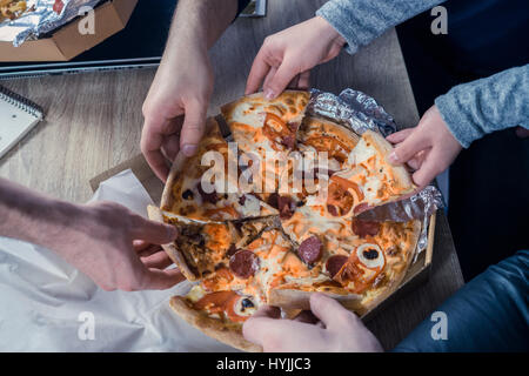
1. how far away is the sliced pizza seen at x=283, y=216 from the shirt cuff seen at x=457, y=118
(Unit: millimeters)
254
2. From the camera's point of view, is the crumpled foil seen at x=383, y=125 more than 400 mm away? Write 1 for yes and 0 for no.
1
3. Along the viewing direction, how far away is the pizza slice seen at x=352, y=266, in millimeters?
668
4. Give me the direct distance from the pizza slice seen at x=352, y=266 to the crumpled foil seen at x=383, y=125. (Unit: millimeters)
195
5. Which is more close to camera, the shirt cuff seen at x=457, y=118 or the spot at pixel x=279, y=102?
shirt cuff seen at x=457, y=118
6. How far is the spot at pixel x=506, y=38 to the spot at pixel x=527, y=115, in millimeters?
277
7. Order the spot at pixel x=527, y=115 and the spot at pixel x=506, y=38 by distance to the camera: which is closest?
spot at pixel x=527, y=115
